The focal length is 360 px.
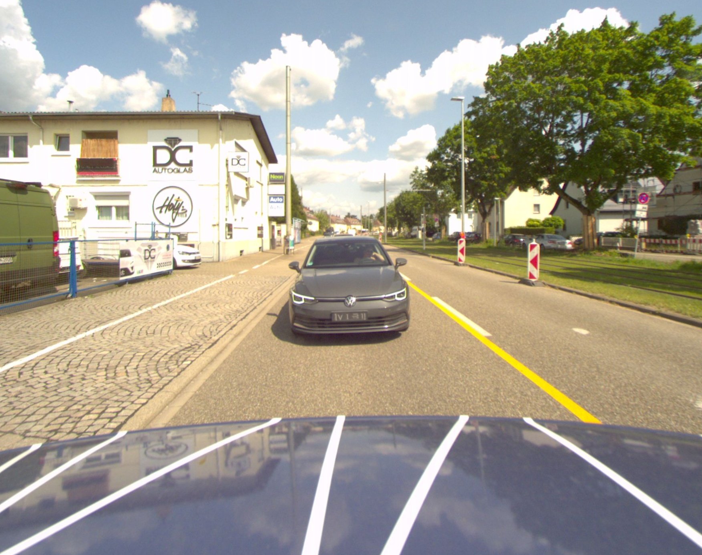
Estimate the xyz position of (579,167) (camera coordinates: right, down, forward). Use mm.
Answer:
(14238, -6963, 22520)

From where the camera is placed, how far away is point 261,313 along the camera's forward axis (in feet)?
25.2

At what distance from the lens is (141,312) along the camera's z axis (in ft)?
24.2

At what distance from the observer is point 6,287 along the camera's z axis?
6.36 m

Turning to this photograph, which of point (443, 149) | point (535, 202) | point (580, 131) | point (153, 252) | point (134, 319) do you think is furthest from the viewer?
point (535, 202)

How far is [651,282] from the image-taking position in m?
12.1

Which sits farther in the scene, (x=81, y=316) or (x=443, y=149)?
(x=443, y=149)

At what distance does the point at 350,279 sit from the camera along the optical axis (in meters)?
5.69

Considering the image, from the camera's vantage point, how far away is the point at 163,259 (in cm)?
1177

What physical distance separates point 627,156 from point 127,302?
2627cm

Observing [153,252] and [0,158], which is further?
[0,158]

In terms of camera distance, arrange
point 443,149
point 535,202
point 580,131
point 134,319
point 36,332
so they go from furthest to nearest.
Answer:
point 535,202, point 443,149, point 580,131, point 134,319, point 36,332

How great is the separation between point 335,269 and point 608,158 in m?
19.7

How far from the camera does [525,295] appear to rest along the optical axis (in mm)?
9464

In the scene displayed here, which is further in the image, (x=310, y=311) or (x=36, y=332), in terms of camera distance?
(x=36, y=332)

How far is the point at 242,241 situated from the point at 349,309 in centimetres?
1735

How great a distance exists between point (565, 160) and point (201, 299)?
25.4 meters

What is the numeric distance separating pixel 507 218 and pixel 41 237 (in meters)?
61.7

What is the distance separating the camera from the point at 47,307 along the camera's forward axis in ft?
25.3

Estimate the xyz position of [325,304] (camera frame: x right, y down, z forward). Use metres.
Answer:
(-0.36, 0.34, 4.95)

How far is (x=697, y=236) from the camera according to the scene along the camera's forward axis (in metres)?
26.2

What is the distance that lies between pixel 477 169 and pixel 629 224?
15.9m

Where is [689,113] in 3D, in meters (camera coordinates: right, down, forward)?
(16.68, -8.12, 17.57)
